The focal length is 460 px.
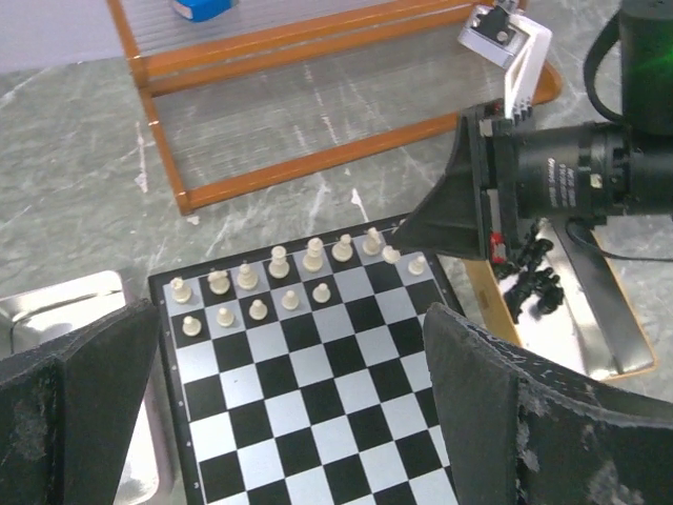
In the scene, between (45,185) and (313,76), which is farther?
(313,76)

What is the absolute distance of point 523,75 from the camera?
269 mm

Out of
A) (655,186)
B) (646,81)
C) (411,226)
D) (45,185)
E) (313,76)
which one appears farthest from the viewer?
(313,76)

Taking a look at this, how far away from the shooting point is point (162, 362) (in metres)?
0.39

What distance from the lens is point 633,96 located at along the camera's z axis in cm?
22.9

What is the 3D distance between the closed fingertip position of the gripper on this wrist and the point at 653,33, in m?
0.20

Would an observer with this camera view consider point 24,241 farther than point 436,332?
Yes

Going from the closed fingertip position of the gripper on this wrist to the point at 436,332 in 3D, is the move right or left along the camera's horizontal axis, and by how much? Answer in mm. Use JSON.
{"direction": "right", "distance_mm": 45}

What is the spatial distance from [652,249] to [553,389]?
54.2cm

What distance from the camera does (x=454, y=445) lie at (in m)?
0.12

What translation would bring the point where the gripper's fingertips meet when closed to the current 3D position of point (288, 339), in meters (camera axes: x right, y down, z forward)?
(-0.028, 0.060, 0.261)

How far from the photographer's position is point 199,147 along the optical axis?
51.6cm

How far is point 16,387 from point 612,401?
99mm

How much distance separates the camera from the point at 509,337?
0.41 meters

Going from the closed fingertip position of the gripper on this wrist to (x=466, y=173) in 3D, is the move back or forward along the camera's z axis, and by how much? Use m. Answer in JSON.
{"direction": "forward", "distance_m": 0.151}

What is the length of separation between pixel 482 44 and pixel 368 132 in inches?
11.04

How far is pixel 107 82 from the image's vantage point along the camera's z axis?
0.55 meters

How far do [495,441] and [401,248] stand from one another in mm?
270

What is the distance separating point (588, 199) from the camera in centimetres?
26.9

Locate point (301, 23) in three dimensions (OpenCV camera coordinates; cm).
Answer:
(-3.1, -20.2, 39.8)

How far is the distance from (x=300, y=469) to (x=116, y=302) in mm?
226

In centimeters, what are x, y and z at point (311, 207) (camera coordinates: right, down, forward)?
(-2.8, -4.9, 49.7)

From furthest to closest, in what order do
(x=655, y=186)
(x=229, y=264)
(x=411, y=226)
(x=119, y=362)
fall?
(x=229, y=264), (x=411, y=226), (x=655, y=186), (x=119, y=362)

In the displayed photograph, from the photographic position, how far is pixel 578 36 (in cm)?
68.6

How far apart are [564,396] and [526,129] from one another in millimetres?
253

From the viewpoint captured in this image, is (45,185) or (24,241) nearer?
(24,241)

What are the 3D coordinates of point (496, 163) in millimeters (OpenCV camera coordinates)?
(95, -53, 278)
